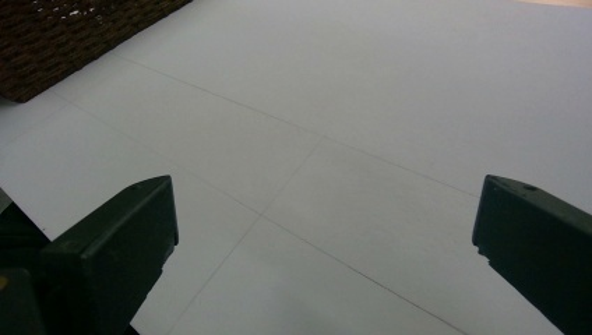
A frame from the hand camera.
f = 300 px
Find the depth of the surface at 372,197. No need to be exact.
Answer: ~229 mm
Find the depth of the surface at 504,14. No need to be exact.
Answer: ~351 mm
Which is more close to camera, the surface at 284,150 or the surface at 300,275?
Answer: the surface at 300,275
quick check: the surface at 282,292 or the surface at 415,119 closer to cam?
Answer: the surface at 282,292
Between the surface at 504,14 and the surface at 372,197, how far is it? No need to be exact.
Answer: ~300 mm
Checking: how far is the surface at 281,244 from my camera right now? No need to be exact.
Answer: ~216 mm
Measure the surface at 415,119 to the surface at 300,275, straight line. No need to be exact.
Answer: ~170 mm
